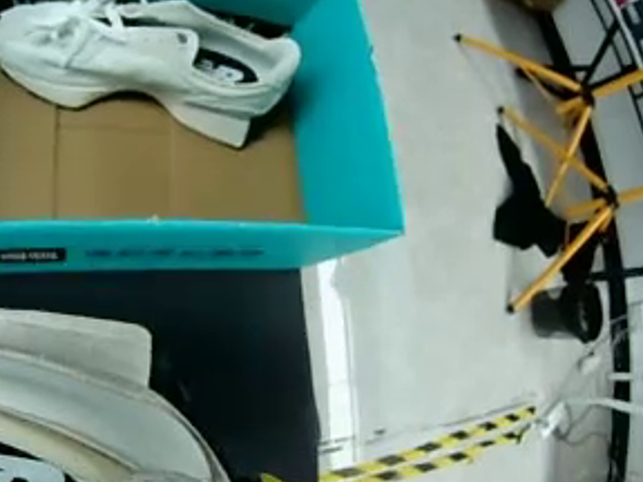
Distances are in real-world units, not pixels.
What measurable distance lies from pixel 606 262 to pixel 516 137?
99.9 centimetres

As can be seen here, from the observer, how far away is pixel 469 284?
70.08 inches

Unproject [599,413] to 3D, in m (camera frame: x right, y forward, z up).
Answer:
(1.641, 2.241, -0.888)

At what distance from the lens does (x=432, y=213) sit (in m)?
1.740

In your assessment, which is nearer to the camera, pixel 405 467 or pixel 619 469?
pixel 405 467

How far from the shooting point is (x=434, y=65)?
196.4 cm

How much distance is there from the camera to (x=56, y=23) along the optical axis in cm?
32.4

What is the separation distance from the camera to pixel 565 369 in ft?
6.835

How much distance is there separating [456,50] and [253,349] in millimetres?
2071

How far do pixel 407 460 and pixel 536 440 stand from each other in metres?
0.824

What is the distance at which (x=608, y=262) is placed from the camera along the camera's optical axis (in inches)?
97.11

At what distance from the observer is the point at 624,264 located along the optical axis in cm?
237.5

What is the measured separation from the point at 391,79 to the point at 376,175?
1.530 metres

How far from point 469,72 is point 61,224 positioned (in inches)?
86.93

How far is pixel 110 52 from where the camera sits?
1.159 feet

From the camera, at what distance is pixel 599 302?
185.1 cm

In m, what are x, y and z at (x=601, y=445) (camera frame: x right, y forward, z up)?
(1.707, 2.233, -1.081)

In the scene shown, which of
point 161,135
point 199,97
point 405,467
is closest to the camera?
point 199,97

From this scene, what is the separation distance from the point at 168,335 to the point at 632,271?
2.504 m

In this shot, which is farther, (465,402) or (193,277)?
(465,402)

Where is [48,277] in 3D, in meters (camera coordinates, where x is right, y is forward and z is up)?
(-0.238, 0.364, -0.027)

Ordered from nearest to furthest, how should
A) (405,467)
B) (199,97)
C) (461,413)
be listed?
(199,97)
(405,467)
(461,413)
